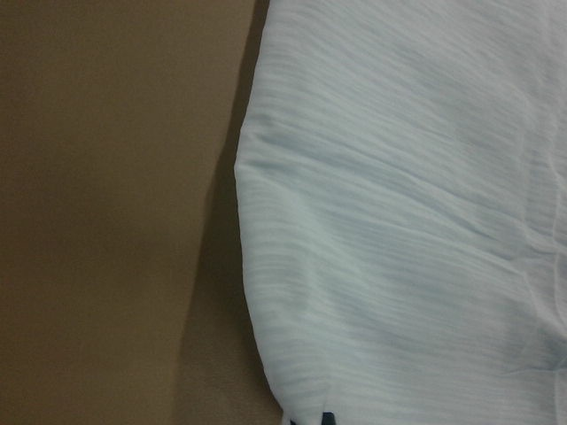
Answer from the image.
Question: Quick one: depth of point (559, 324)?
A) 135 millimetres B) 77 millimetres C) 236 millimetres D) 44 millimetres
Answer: C

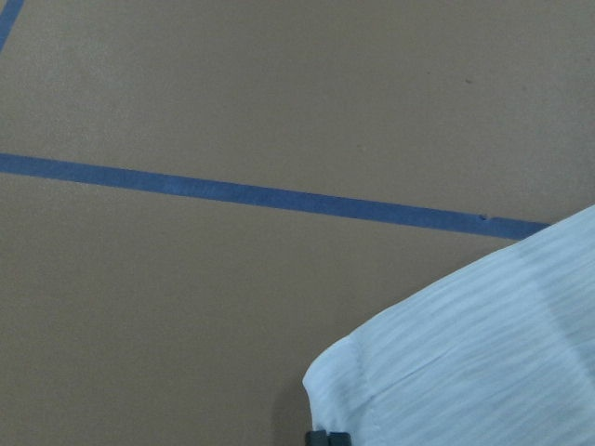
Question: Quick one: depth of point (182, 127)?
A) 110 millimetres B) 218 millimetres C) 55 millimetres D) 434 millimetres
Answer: B

